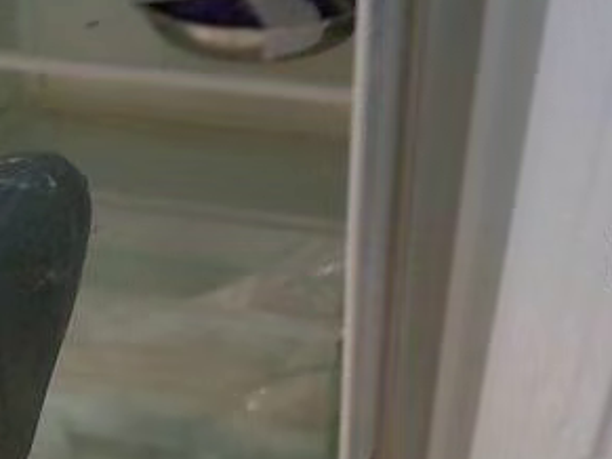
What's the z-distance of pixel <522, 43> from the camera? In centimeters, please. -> I'd say 29 cm.
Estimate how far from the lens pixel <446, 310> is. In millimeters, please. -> Maybe 376 mm.
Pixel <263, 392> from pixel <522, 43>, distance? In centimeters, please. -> I'd say 40 cm.
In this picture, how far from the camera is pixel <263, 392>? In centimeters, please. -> Estimated at 63 cm.
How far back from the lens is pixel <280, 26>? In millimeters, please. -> I'd say 461 mm.
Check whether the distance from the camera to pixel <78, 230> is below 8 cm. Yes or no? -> No.
